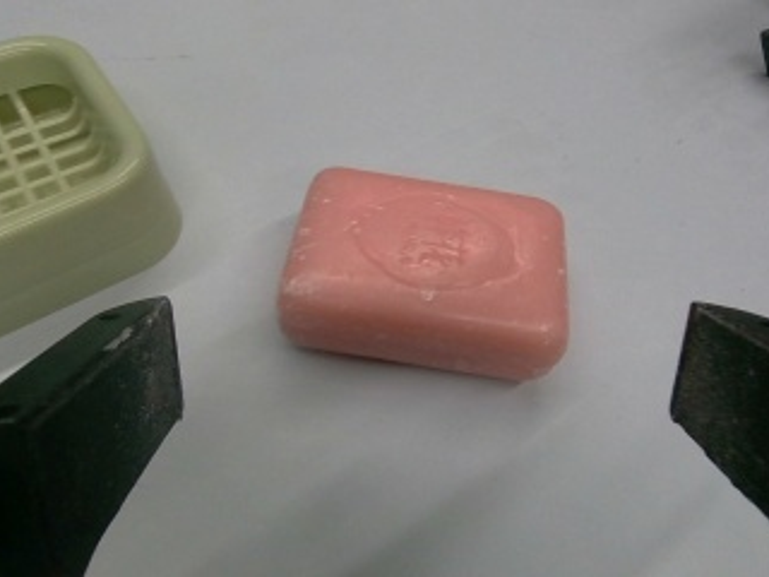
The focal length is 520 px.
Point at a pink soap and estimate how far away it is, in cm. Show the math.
Location: (424, 282)
Edges: (292, 252), (565, 295)
Apparent size = √((565 − 292)² + (295 − 252)²) = 276 px
Real size ≈ 7.2 cm
Distance from the camera = focal length × real size ÷ apparent size = 520 × 7.2 ÷ 276 = 13.6 cm
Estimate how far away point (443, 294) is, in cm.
13.2
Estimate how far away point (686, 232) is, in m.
0.188
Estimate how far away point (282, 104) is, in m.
0.212
